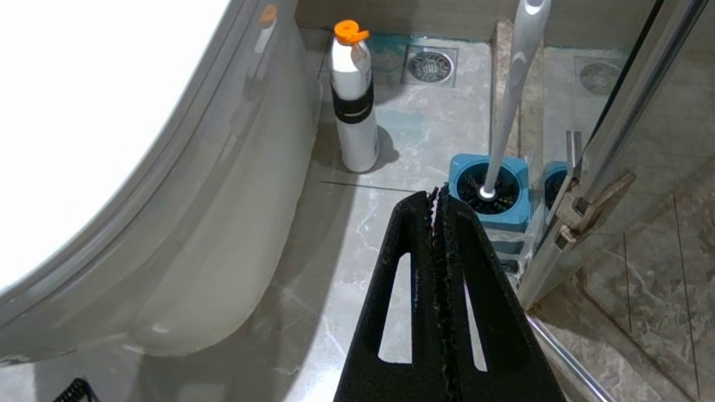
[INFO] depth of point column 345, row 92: 69 cm
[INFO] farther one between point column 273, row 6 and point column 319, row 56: Point column 319, row 56
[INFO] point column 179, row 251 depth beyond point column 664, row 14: 17 cm
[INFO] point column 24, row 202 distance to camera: 34 cm
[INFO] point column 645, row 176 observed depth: 41 cm
